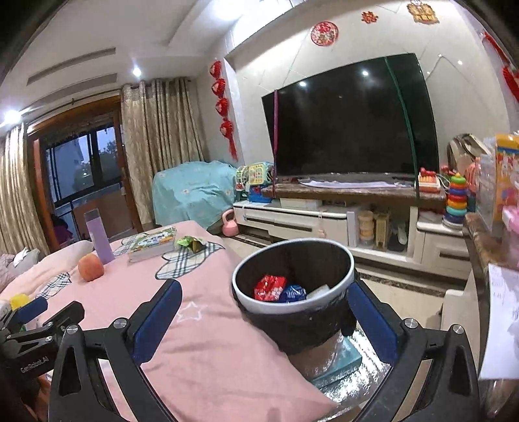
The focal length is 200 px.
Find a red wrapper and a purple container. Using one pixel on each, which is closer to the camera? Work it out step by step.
Red wrapper: pixel (269, 289), depth ~ 35.2 cm
Purple container: pixel (92, 218), depth ~ 49.1 cm
Comparison: 35.2 < 49.1
Closer to the camera: red wrapper
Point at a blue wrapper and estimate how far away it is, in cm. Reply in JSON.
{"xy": [292, 293], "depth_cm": 36.9}
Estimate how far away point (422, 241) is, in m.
0.730
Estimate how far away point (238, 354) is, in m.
0.197
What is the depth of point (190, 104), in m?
2.379
